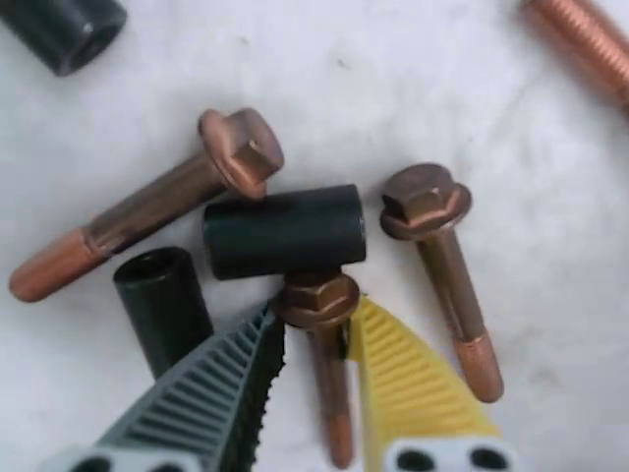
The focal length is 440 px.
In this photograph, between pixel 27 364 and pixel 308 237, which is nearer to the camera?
pixel 308 237

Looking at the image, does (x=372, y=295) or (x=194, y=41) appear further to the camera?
(x=372, y=295)

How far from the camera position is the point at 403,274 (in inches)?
4.77

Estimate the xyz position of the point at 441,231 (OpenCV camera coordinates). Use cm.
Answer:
(2.9, -0.2, 10.2)

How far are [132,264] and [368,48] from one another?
0.252 feet

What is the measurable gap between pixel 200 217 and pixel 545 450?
0.132 metres

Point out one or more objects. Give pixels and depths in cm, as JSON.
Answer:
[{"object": "bolt", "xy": [331, 393], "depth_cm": 13.0}]

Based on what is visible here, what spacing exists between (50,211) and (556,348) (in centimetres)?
14.5

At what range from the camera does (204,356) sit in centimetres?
10.0

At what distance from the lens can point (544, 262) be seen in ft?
0.392

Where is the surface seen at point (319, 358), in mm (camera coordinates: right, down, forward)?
(1, 33, 122)

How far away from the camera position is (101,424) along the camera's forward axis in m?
0.142

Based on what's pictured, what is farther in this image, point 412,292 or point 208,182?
point 412,292

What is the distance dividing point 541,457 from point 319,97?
13.4cm

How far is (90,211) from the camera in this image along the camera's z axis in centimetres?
11.6

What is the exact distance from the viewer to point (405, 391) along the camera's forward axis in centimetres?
9.1

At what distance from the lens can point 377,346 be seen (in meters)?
0.103

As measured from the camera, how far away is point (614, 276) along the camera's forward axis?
12.1 centimetres
